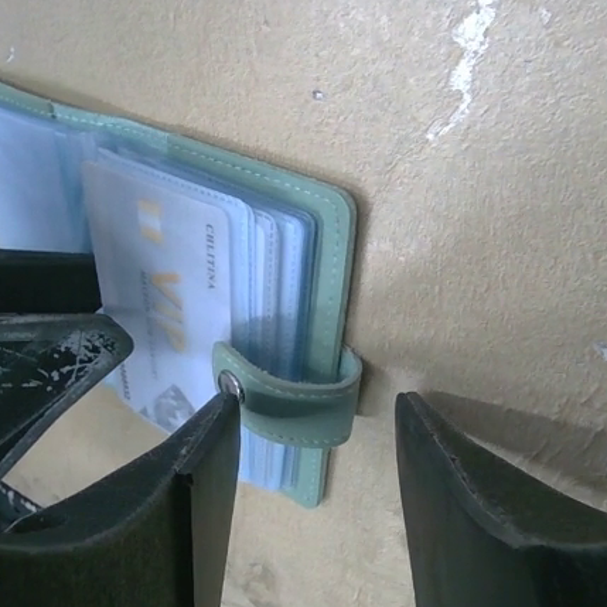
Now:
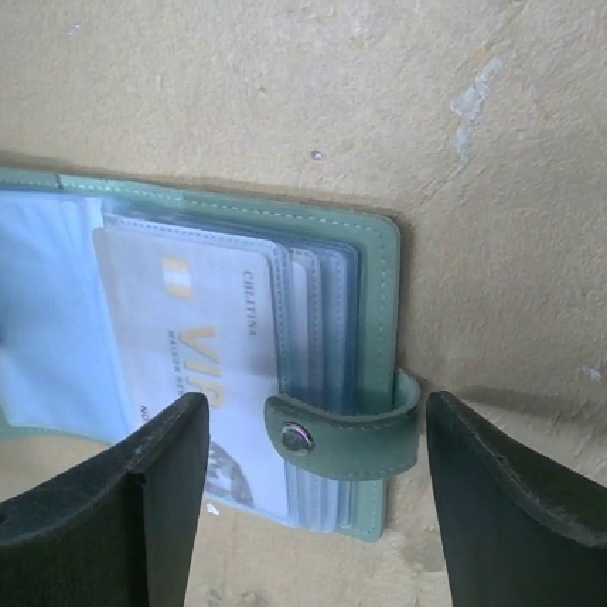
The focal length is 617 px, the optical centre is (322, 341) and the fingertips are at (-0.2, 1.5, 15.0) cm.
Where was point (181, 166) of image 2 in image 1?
[193, 108]
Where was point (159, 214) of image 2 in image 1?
[145, 155]
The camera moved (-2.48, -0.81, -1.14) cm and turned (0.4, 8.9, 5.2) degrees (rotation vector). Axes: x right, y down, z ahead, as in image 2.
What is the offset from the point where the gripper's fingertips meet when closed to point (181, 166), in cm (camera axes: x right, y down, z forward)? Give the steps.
In image 1: (193, 108)
Lens distortion: small
With the camera's turn undone = (193, 108) rotated by (-0.4, -8.9, -5.2) degrees = (67, 119)
Disparity in x = 67 − 181 = -114 px
Pixels from centre = 67 − 322 = -255 px
Depth = (focal length × move right − pixels from centre × move ahead) / disparity = (617 × (-2.48) − (-255) × (-1.14)) / (-114) = (-1530.16 − 290.7) / (-114) = -1820.86 / (-114) = 16.0 cm
Right of the camera = (x − centre x) × depth / focal length = (181 − 322) × 16.0 / 617 = -3.7 cm
Down from the camera = (y − centre y) × depth / focal length = (166 − 341) × 16.0 / 617 = -4.5 cm
From the fingertips = (right, down, depth) − fingertips = (-3.7, -4.5, 16.0) − (-0.2, 1.5, 15.0) = (-3.5, -6.0, 1.0) cm
Is that point where the fingertips would close? no
